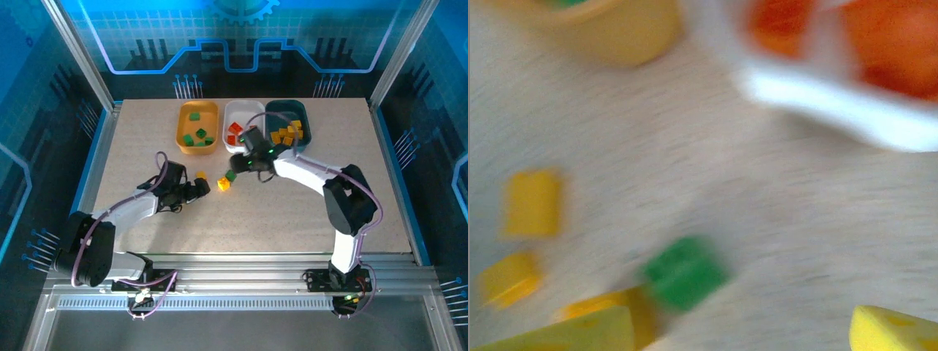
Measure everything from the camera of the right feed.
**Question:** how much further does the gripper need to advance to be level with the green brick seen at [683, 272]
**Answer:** 5.9 cm.

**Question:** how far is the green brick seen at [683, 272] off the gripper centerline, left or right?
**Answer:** Left: 2.7 cm.

